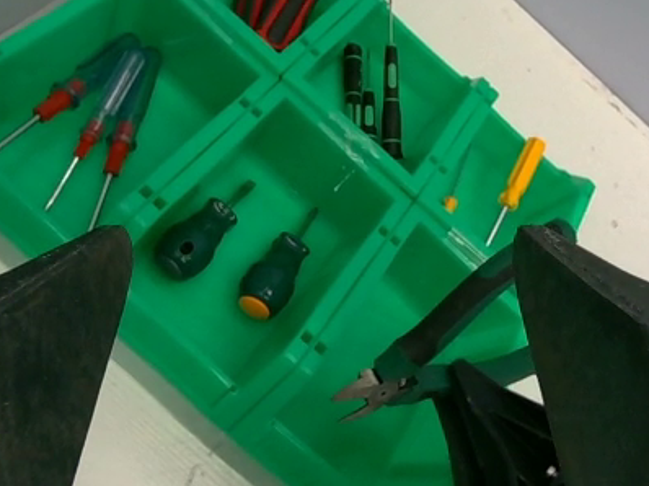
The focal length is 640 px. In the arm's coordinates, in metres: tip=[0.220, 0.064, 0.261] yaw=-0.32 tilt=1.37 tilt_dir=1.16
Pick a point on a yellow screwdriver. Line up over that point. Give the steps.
Yellow screwdriver: pixel (527, 163)
Going straight down, the gripper lands at: (135, 387)
Gap right in the picture: about 0.281 m
Gap up in the picture: about 0.187 m
Picture right, in the arm's axes = (cos(yaw), sin(yaw)) = (cos(-0.32), sin(-0.32)) = (0.949, -0.315)
Picture up, in the arm's axes = (-sin(yaw), cos(yaw)) = (0.315, 0.949)
Move = gap right * picture right + gap up * picture up = 0.281 * (0.949, -0.315) + 0.187 * (0.315, 0.949) = (0.326, 0.089) m
Target = tip + move = (0.220, 0.064) + (0.326, 0.089) = (0.546, 0.153) m
Length of the move = sqrt(0.326^2 + 0.089^2) = 0.338 m
Lined up before moving (within 0.02 m)? 0.338 >= 0.02, so no
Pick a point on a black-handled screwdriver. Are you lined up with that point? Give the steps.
Black-handled screwdriver: pixel (186, 248)
Going straight down, the gripper lands at: (135, 387)
Gap right in the picture: about 0.015 m
Gap up in the picture: about 0.080 m
Picture right, in the arm's axes = (cos(yaw), sin(yaw)) = (cos(-0.32), sin(-0.32)) = (0.949, -0.315)
Picture up, in the arm's axes = (-sin(yaw), cos(yaw)) = (0.315, 0.949)
Move = gap right * picture right + gap up * picture up = 0.015 * (0.949, -0.315) + 0.080 * (0.315, 0.949) = (0.039, 0.071) m
Target = tip + move = (0.220, 0.064) + (0.039, 0.071) = (0.259, 0.135) m
Length of the move = sqrt(0.039^2 + 0.071^2) = 0.081 m
Lined up (within 0.02 m)? 0.081 >= 0.02, so no
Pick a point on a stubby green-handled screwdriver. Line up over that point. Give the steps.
Stubby green-handled screwdriver: pixel (92, 70)
Going straight down, the gripper lands at: (135, 387)
Gap right in the picture: about -0.059 m
Gap up in the picture: about 0.192 m
Picture right, in the arm's axes = (cos(yaw), sin(yaw)) = (cos(-0.32), sin(-0.32)) = (0.949, -0.315)
Picture up, in the arm's axes = (-sin(yaw), cos(yaw)) = (0.315, 0.949)
Move = gap right * picture right + gap up * picture up = -0.059 * (0.949, -0.315) + 0.192 * (0.315, 0.949) = (0.004, 0.201) m
Target = tip + move = (0.220, 0.064) + (0.004, 0.201) = (0.224, 0.265) m
Length of the move = sqrt(0.004^2 + 0.201^2) = 0.201 m
Lined up before moving (within 0.02 m)? 0.201 >= 0.02, so no
